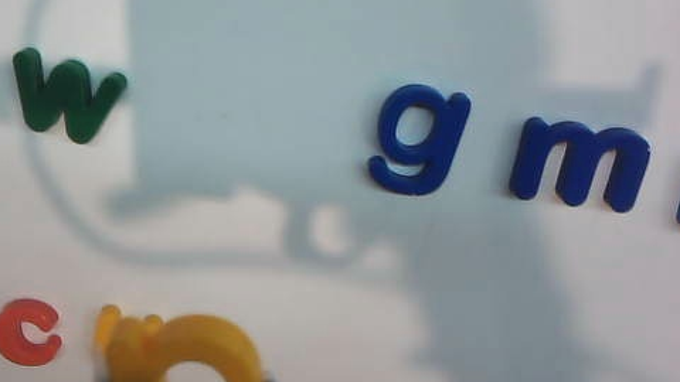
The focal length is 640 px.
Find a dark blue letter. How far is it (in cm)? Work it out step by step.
Pixel: (434, 152)
Opposite edges: (405, 193), (430, 88)
Size in the image = √((430 - 405)² + (193 - 88)²) = 108 px
Real size ≈ 3.2 cm
Distance = focal length · real size / size in the image = 640 · 3.2 / 108 = 19.0 cm
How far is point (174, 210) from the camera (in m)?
0.203
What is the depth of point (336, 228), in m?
0.199
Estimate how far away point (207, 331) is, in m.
0.094
